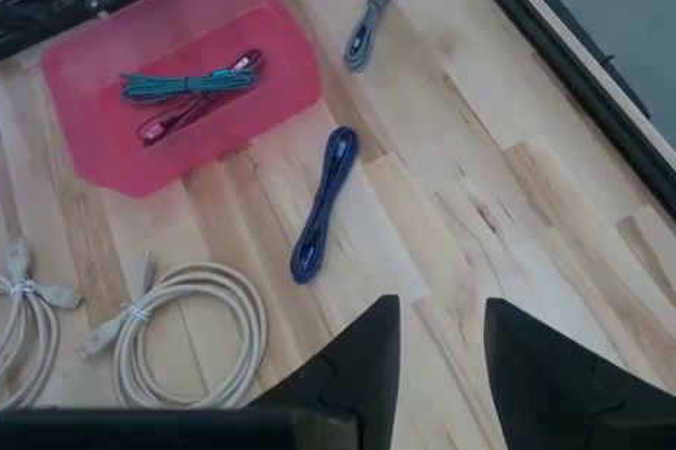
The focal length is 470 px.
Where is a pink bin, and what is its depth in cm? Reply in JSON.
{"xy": [213, 16], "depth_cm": 56.2}
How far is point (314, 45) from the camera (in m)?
0.546
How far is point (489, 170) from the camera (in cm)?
46.9
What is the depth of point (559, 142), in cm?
47.1
